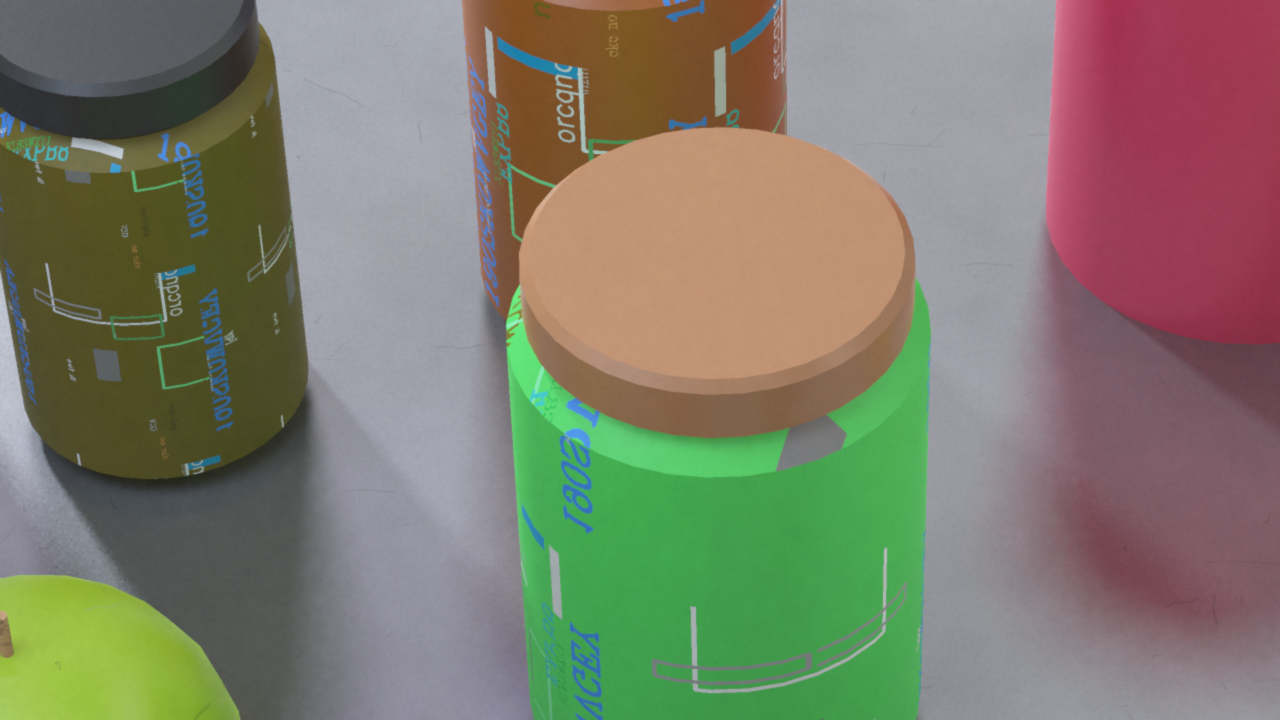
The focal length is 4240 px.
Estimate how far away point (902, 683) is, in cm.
85.0
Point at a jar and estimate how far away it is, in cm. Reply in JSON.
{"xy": [720, 436], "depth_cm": 77.7}
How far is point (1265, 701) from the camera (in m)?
0.879
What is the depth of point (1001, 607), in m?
0.900
